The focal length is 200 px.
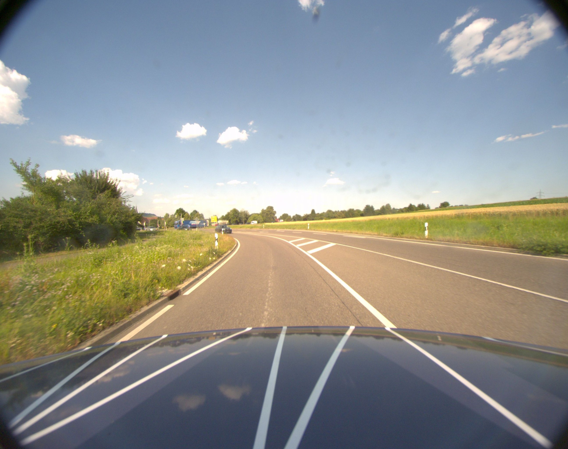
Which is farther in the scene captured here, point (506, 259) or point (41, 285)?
point (506, 259)

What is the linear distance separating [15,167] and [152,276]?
1309cm

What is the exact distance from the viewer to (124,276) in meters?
5.23

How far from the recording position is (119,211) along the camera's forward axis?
18.7 m

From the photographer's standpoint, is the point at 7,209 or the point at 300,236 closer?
the point at 7,209

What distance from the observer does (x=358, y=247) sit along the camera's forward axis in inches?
450

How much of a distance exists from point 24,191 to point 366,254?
2321 centimetres

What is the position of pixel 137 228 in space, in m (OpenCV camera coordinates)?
(-16.35, 0.18, 22.06)

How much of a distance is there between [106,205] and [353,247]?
22.2 meters

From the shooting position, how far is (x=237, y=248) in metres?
14.5

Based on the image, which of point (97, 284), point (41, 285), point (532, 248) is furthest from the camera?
point (532, 248)

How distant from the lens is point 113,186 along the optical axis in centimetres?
2737

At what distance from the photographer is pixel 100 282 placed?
4501mm

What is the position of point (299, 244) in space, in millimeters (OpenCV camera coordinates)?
(1079, 1314, 15039)

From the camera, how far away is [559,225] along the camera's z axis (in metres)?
9.55

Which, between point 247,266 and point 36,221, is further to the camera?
point 36,221

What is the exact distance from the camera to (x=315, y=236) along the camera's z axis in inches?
826

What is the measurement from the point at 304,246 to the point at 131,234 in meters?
20.1

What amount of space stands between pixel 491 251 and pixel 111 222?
2374cm

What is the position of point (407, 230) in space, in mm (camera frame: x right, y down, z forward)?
(10157, 329, 16580)

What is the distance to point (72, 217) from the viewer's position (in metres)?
11.8

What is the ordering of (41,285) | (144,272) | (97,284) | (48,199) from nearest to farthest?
(41,285) < (97,284) < (144,272) < (48,199)

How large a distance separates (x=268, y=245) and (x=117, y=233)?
519 inches
